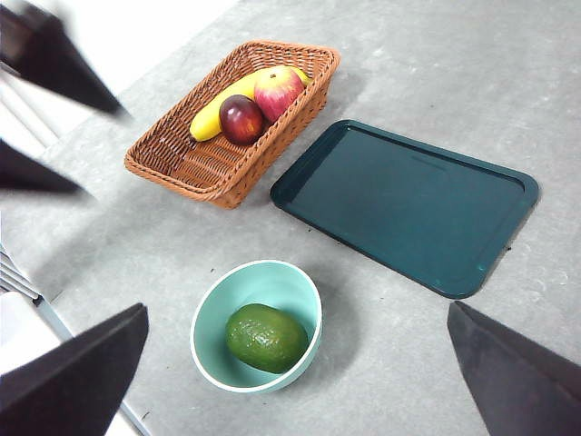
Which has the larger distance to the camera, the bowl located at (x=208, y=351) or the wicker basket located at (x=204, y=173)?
The wicker basket
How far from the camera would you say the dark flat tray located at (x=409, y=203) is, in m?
0.447 metres
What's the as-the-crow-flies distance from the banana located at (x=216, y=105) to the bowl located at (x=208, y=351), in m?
0.354 metres
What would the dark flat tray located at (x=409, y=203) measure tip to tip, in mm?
269 millimetres
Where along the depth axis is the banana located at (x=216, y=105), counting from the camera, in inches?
22.8 inches
